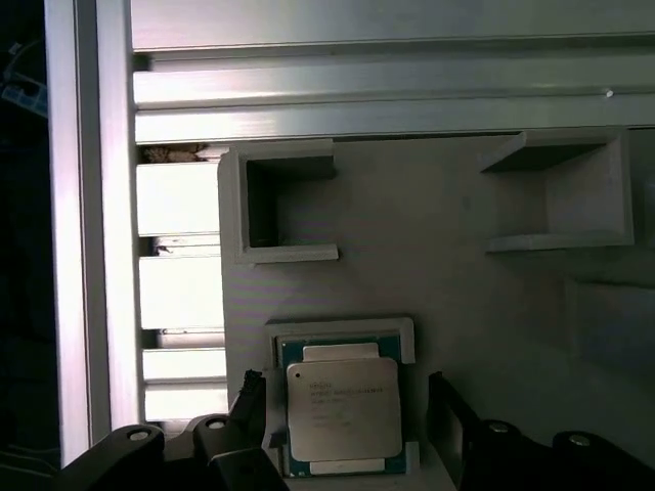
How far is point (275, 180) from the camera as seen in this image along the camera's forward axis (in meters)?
0.161

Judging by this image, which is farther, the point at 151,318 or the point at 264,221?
the point at 151,318

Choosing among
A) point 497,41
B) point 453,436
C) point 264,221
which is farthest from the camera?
point 497,41

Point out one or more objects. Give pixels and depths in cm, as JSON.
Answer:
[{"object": "cpu", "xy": [343, 409], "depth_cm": 15.1}, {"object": "ribbed metal table", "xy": [179, 286], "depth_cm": 17.4}, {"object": "grey holder", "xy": [558, 242], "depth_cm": 12.7}]

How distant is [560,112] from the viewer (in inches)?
6.77

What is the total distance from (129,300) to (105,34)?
0.116m

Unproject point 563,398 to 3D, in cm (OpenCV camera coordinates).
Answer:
(9.8, 6.0, 16.5)

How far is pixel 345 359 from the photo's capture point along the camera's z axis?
15.4 cm

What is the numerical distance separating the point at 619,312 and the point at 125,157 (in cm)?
20.1

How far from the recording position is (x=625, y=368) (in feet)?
0.452

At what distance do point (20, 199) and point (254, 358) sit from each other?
112.2cm

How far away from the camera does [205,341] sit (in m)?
0.176

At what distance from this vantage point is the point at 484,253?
16.5cm

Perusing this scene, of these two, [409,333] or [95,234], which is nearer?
[409,333]

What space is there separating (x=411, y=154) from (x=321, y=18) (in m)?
0.071

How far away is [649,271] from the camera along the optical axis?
165mm

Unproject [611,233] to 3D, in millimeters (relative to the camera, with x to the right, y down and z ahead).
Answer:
(91, -6, 127)

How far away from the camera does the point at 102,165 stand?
6.86 inches
